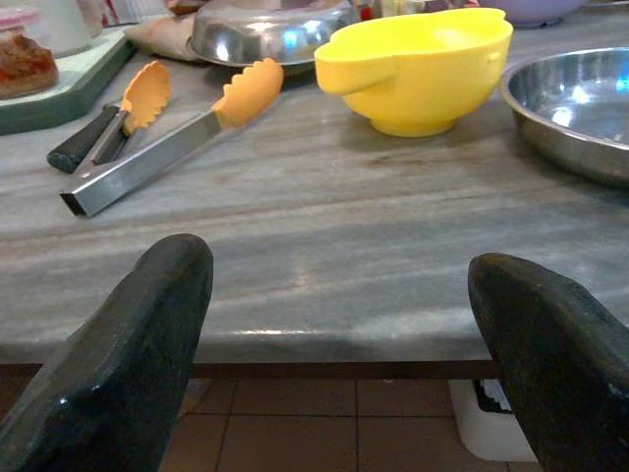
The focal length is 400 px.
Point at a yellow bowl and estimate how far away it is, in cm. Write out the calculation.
Position in the image: (418, 70)
Endpoints: (320, 86), (504, 65)
Apparent size = sqrt((504 - 320)^2 + (86 - 65)^2) = 185 px
True size ≈ 10.0 cm
Depth = focal length * true size / apparent size = 400 * 10.0 / 185 = 21.6 cm
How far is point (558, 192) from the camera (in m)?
0.187
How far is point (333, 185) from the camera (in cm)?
21.2
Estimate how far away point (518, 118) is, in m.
0.206
